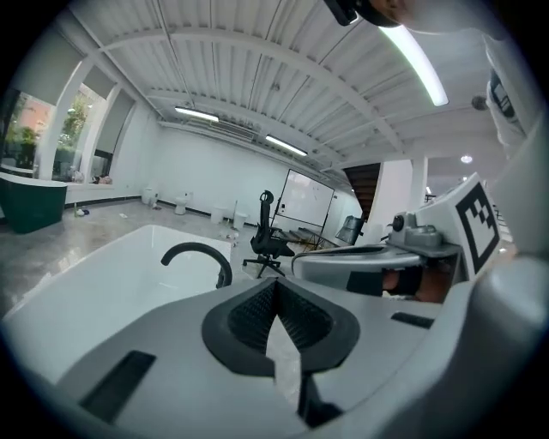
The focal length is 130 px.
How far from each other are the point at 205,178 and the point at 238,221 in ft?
5.807

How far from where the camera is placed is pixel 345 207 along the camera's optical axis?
5.452 m

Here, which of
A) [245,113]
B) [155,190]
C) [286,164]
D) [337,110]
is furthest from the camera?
[286,164]

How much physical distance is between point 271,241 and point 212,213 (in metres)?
2.493

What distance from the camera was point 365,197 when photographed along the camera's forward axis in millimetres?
3738

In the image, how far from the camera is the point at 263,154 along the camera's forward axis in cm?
408.7

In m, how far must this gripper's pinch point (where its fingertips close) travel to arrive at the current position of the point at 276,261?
2.065

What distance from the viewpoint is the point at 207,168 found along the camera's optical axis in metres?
3.679

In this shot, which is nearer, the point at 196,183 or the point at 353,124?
the point at 353,124

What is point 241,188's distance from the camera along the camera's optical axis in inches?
161.79

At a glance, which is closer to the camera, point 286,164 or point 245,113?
point 245,113

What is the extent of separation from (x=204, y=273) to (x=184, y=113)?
4467mm

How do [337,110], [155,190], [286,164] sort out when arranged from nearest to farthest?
[337,110], [155,190], [286,164]

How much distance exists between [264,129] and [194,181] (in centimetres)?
263.4

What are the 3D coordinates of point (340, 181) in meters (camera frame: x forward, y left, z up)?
(4.421, -2.438, 1.373)

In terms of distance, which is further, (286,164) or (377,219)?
(286,164)

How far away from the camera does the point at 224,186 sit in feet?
12.957

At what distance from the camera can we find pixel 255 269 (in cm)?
187.3

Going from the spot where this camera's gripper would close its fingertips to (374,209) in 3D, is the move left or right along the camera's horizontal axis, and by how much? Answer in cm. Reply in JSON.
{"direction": "right", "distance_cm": 214.3}

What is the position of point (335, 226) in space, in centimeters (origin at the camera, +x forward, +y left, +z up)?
(551.0, -276.3, -38.8)

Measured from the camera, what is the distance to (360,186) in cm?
362.4

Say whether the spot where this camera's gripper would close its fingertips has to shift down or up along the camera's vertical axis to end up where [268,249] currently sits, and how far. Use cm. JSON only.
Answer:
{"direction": "down", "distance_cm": 36.1}

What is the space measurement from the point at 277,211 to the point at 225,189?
242.7cm

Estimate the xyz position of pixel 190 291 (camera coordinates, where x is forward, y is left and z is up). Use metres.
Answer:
(0.888, 0.697, -0.610)

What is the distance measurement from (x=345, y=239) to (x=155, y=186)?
20.221 ft

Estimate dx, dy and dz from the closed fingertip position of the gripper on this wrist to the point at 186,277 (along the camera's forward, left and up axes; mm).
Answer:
(796, 741, -442)

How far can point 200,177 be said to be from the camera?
3.671 meters
